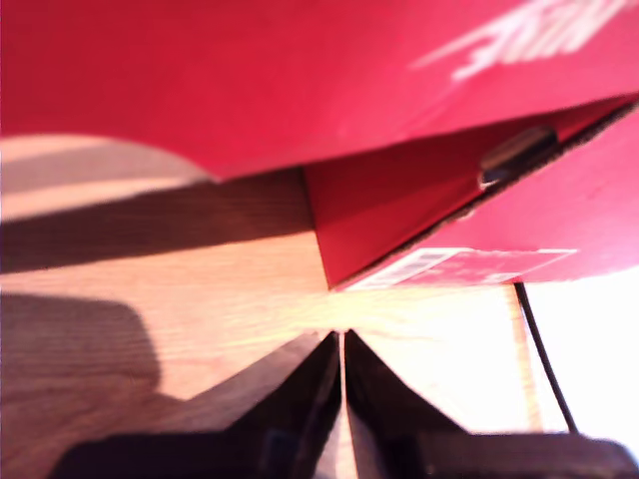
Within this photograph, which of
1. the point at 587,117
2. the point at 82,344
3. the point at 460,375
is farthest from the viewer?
the point at 460,375

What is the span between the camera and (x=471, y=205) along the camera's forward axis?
99 mm

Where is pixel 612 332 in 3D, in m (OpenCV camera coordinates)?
(0.164, 0.049, 0.265)

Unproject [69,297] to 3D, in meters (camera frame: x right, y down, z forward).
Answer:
(-0.068, 0.013, 0.118)

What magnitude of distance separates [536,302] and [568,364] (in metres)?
0.033

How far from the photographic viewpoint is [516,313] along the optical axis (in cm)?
22.2

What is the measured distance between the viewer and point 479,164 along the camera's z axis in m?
0.092

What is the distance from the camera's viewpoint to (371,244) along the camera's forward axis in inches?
5.16

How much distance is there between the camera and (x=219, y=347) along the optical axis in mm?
134

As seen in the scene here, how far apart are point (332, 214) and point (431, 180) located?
0.054 metres

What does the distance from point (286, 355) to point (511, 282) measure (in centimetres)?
13.1

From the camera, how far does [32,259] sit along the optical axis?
11.7 cm

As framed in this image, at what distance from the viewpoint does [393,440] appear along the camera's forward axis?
0.068m

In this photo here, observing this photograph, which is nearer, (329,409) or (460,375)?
(329,409)

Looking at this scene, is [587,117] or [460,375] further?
[460,375]

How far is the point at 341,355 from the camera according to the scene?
127 mm

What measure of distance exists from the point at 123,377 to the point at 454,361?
0.125 metres
